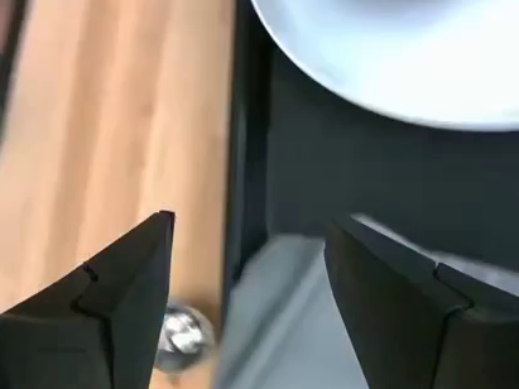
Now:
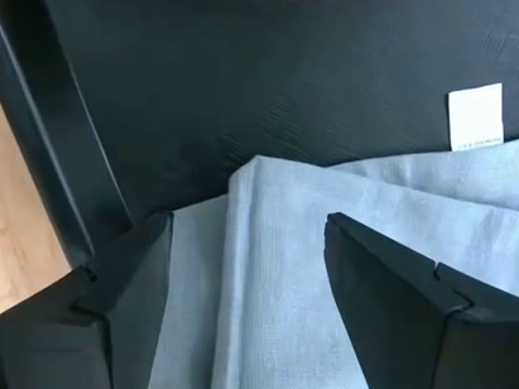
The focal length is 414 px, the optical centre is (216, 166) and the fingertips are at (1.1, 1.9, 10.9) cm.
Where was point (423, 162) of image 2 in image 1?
[510, 276]
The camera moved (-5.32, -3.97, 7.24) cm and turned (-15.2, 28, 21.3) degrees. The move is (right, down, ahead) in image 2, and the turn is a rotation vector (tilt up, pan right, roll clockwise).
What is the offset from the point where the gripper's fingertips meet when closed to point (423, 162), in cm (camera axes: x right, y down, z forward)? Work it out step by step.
Same point in image 1: (510, 276)
Lens distortion: small
Without the rotation = (510, 276) rotated by (15.2, -28, -21.3) degrees = (268, 96)
Parallax in x = 268 - 423 = -155 px
Pixels from centre = 268 - 216 = 52 px
Depth = (focal length × move right - pixels from centre × move ahead) / parallax = (414 × (-5.32) - 52 × 7.24) / (-155) = (-2202.48 - 376.48) / (-155) = -2578.96 / (-155) = 16.6 cm
Right of the camera = (x - centre x) × depth / focal length = (423 - 216) × 16.6 / 414 = 8.3 cm
Down from the camera = (y - centre y) × depth / focal length = (162 - 166) × 16.6 / 414 = -0.2 cm
Offset = (right, down, depth) - fingertips = (8.3, -0.2, 16.6) - (1.1, 1.9, 10.9) = (7.2, -2.1, 5.7) cm
Would closing now pinch that exact spot? no
